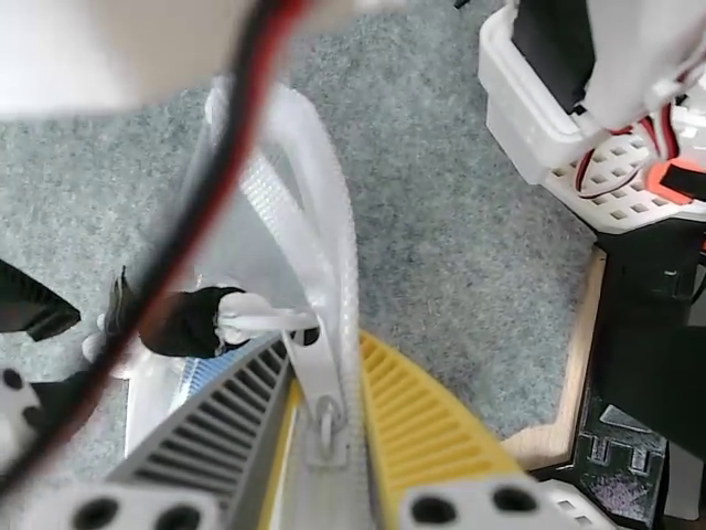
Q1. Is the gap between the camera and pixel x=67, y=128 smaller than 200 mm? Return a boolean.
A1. False

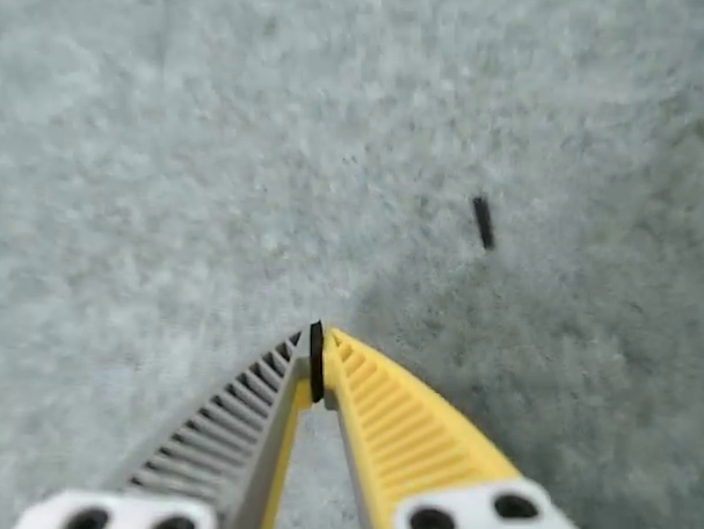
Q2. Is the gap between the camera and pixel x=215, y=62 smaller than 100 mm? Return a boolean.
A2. False

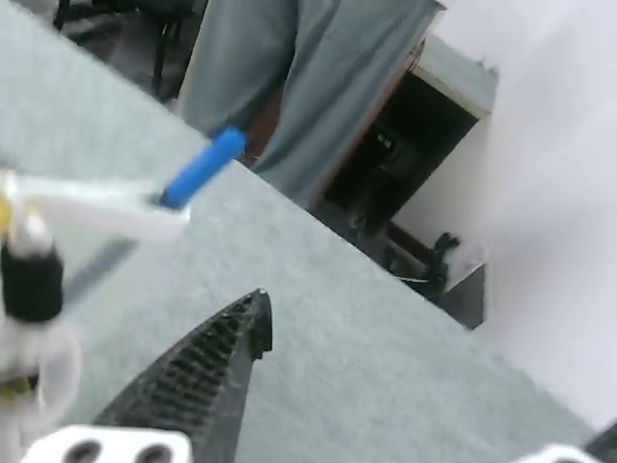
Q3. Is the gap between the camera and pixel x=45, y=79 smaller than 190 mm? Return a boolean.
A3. False

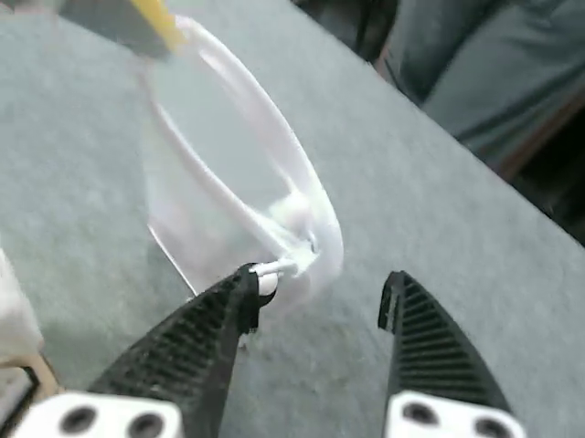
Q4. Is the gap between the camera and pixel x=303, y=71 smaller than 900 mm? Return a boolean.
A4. True

